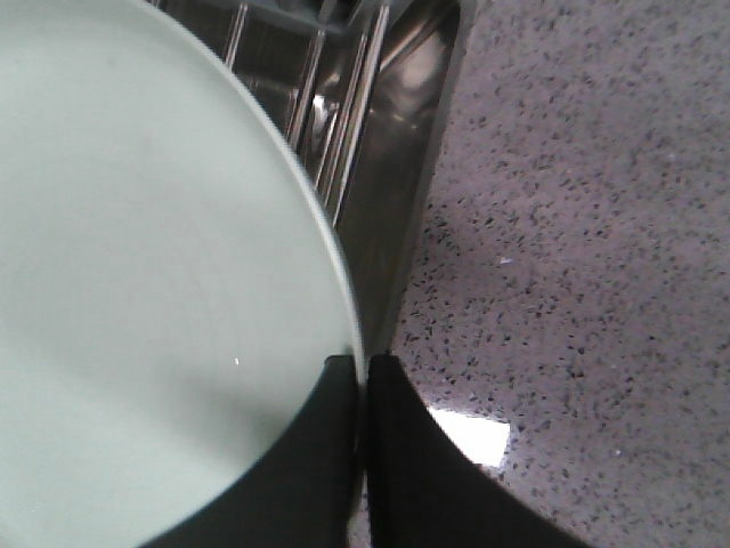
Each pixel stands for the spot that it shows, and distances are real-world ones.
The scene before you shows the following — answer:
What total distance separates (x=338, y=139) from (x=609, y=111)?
0.334 ft

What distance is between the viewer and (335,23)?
24.9 centimetres

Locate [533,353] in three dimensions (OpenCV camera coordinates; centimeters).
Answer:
(6.1, 3.5, 20.3)

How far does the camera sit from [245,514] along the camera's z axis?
63 millimetres

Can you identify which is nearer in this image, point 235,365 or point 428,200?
point 235,365

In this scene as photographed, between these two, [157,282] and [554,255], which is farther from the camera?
[554,255]

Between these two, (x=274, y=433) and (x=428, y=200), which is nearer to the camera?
(x=274, y=433)

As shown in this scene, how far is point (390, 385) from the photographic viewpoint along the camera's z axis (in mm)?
101

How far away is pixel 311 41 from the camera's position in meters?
0.254

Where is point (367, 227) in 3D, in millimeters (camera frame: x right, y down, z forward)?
(2, -11, 218)

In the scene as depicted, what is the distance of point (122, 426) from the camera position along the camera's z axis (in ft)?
0.547

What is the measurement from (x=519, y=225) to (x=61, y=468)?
168 mm

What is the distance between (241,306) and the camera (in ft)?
0.484

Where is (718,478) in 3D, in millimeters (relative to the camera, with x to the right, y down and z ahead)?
(135, 85, 216)

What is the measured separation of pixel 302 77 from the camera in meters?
0.250

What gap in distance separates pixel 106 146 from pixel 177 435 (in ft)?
0.268

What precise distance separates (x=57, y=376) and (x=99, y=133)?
0.076 m

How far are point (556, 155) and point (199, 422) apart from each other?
14.9cm

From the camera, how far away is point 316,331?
12.9 centimetres

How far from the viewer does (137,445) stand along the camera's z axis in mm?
165

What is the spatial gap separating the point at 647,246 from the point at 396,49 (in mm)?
121
